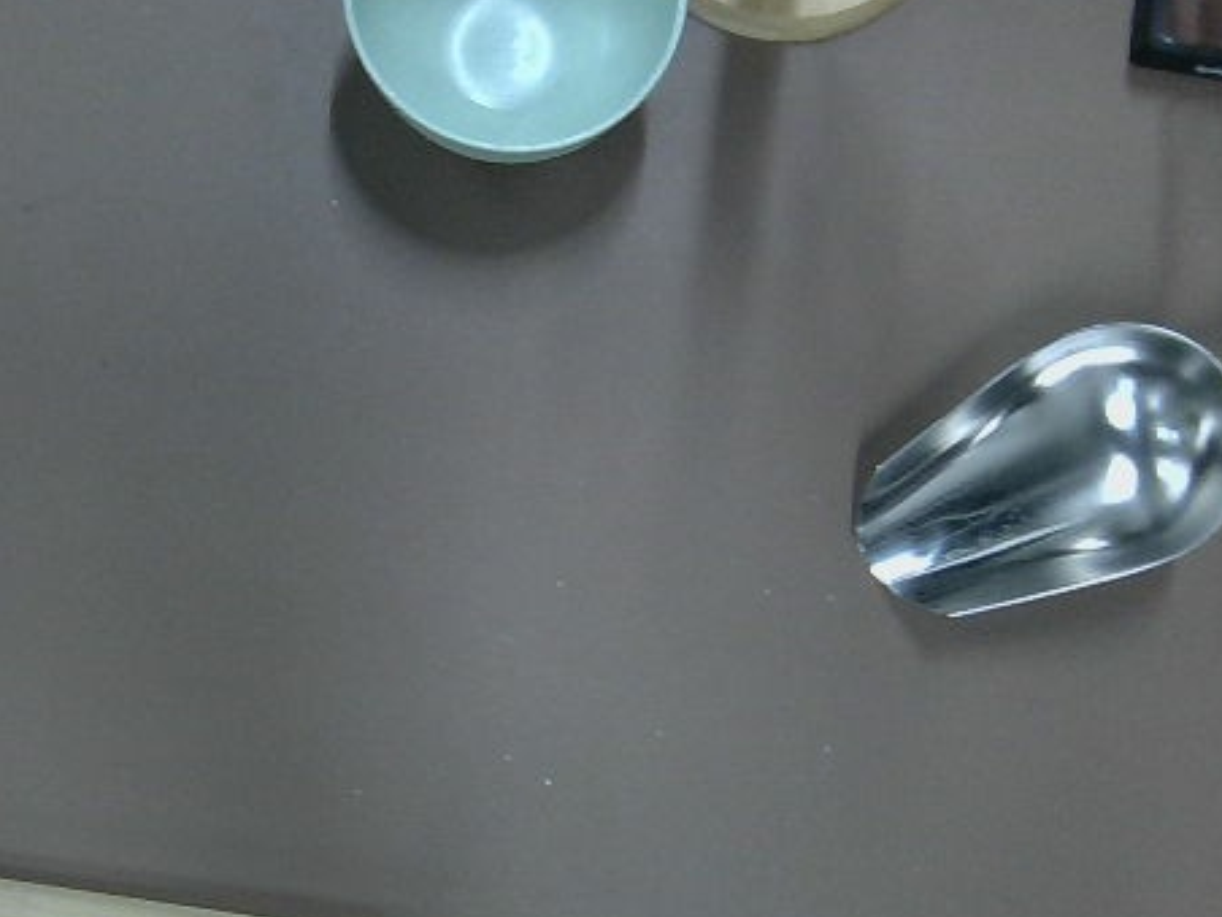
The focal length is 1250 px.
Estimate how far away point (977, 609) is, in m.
0.509
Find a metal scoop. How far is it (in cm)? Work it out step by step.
Pixel: (1096, 461)
Endpoints: (1048, 348), (1112, 577)
Span in pixels = sqrt((1112 - 1048)^2 + (577 - 348)^2) = 238 px
Physical span ≈ 9.5 cm
Depth = focal length * physical span / span in pixels = 1250 * 9.5 / 238 = 49.9 cm
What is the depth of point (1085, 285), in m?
0.536
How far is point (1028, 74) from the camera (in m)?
0.542
